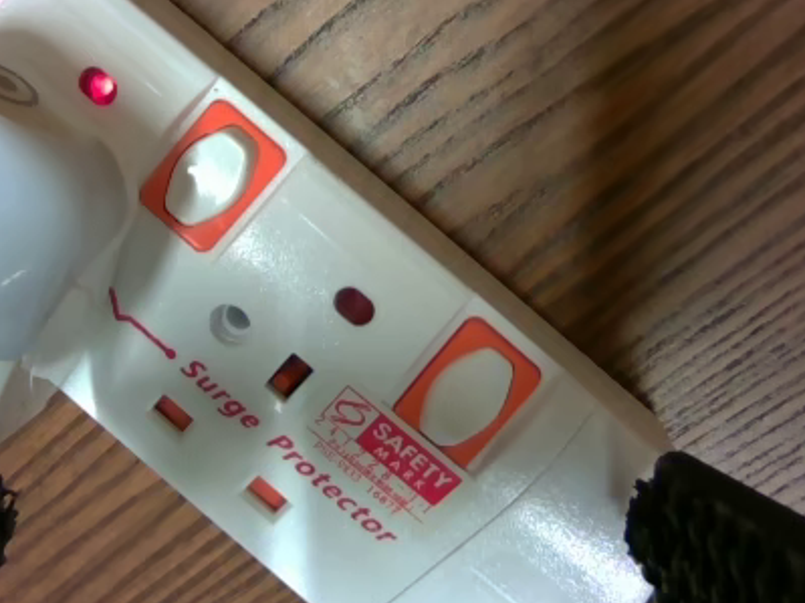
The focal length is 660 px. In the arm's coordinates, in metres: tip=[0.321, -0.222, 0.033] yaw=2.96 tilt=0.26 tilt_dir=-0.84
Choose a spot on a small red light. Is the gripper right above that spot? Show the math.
Small red light: pixel (99, 85)
Going straight down, the gripper lands at: (351, 430)
Gap right in the image ≈ -0.044 m
Gap up in the image ≈ 0.056 m
Image right, in the arm's axes = (cos(yaw), sin(yaw)) = (cos(2.96), sin(2.96)) = (-0.984, 0.181)
Image up, in the arm's axes = (-sin(yaw), cos(yaw)) = (-0.181, -0.984)
Move = gap right · image right + gap up · image up = -0.044 · (-0.984, 0.181) + 0.056 · (-0.181, -0.984) = (0.033, -0.063) m
New position = tip + move = (0.321, -0.222) + (0.033, -0.063) = (0.354, -0.285) m
Length of the move = √(0.033² + (-0.063)²) = 0.071 m
Lined up (within 0.02 m)? 0.071 ≥ 0.02, so no
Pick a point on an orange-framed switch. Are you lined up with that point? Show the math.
Orange-framed switch: pixel (475, 384)
Going straight down, the gripper lands at: (351, 430)
Gap right in the image ≈ 0.020 m
Gap up in the image ≈ 0.010 m
Image right, in the arm's axes = (cos(yaw), sin(yaw)) = (cos(2.96), sin(2.96)) = (-0.984, 0.181)
Image up, in the arm's axes = (-sin(yaw), cos(yaw)) = (-0.181, -0.984)
Move = gap right · image right + gap up · image up = 0.020 · (-0.984, 0.181) + 0.010 · (-0.181, -0.984) = (-0.021, -0.006) m
New position = tip + move = (0.321, -0.222) + (-0.021, -0.006) = (0.300, -0.228) m
Length of the move = √((-0.021)² + (-0.006)²) = 0.022 m
Lined up (within 0.02 m)? 0.022 ≥ 0.02, so no
